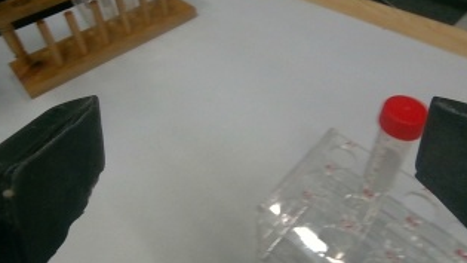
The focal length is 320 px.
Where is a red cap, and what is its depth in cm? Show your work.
Pixel: (403, 110)
Edge pixels: (396, 136), (409, 97)
Span in pixels = √((409 − 396)² + (136 − 97)²) = 41 px
True span ≈ 2.0 cm
Distance from the camera = focal length × true span / span in pixels = 320 × 2.0 / 41 = 15.6 cm
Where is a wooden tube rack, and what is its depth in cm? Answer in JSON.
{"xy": [46, 67], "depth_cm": 37.6}
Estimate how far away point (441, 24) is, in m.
0.452
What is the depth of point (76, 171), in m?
0.072
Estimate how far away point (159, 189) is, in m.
0.268
